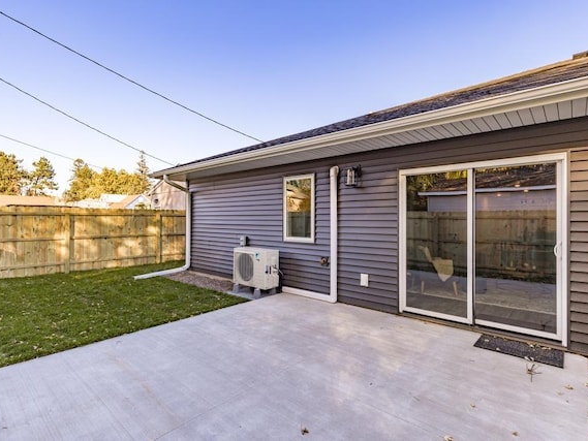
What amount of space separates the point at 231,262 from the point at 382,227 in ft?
11.5

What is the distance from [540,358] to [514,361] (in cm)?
29

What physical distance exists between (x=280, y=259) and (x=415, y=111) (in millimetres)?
3283

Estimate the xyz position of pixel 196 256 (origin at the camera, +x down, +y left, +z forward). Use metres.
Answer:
(0.88, 2.34, 7.54)

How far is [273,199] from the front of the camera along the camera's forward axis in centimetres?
570

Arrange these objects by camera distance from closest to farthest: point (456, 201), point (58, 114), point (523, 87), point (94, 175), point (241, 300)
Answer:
point (523, 87), point (456, 201), point (241, 300), point (58, 114), point (94, 175)

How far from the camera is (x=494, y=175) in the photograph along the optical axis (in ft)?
11.0

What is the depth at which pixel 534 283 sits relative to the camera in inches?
125

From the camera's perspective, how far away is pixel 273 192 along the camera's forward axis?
18.7 feet

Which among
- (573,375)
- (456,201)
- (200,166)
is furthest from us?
(200,166)

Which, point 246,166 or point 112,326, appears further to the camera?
point 246,166

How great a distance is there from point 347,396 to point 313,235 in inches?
119

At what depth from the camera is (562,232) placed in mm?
2938

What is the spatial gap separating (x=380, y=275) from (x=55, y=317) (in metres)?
4.23

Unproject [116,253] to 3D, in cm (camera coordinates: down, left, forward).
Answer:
(87, 466, 828)

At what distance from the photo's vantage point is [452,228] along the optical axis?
3659 millimetres

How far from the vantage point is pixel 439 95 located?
19.9 feet

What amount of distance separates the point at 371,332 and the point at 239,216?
12.5 ft

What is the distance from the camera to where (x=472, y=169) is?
3.48 meters

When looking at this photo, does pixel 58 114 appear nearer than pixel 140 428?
No

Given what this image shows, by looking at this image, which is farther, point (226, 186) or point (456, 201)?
point (226, 186)

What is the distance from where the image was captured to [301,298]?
5.02 m

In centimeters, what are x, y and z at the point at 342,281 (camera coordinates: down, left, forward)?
(93, -75, 469)
